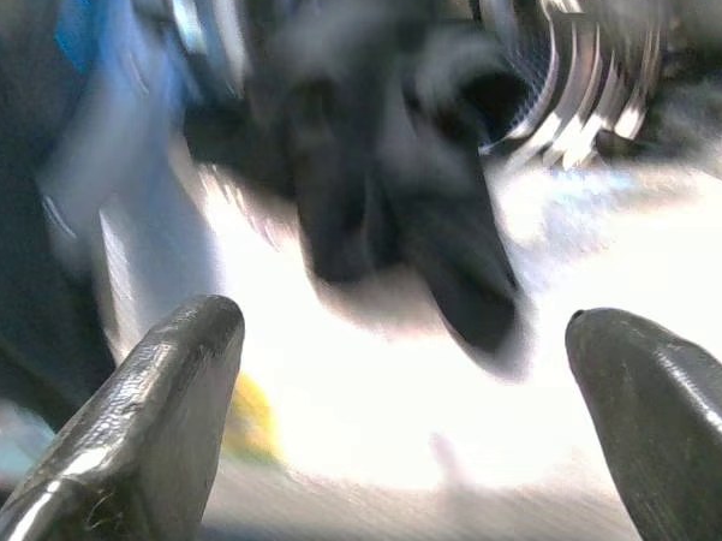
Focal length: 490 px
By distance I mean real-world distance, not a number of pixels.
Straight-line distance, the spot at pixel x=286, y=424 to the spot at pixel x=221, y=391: 276 millimeters.
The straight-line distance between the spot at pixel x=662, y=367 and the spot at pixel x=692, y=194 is 284 millimeters.
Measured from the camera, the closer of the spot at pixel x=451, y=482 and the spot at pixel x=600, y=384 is the spot at pixel x=600, y=384.
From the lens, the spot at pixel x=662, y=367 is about 71 millimeters away.
